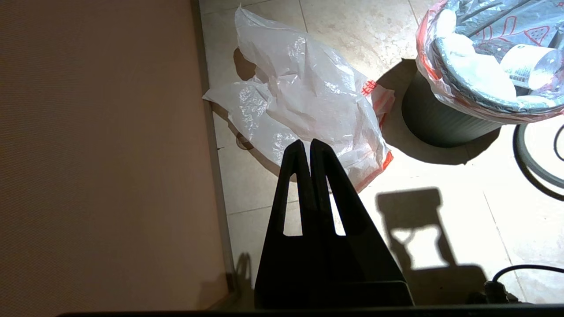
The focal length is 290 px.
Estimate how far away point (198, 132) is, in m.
0.635
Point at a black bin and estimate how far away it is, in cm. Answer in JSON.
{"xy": [440, 123], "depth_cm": 57.6}
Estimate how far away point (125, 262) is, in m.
0.292
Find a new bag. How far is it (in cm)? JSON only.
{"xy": [304, 96], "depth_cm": 59.2}
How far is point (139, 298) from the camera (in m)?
0.306
